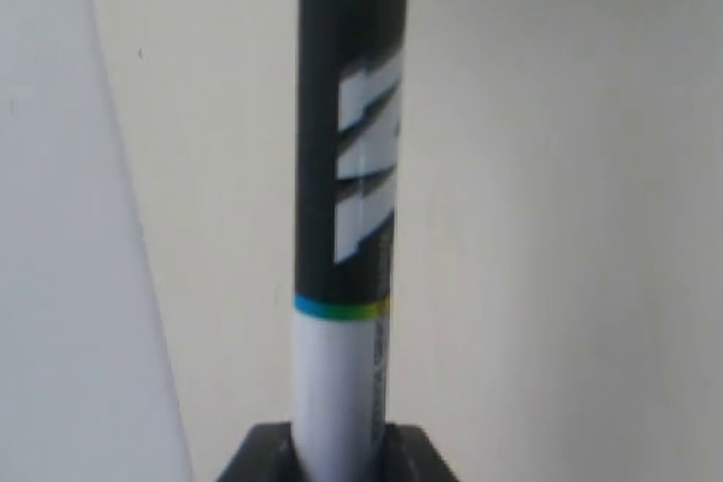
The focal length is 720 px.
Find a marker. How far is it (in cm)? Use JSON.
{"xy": [354, 9], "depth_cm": 8.4}
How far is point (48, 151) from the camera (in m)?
0.247
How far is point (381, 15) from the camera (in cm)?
8.5
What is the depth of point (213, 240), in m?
0.236
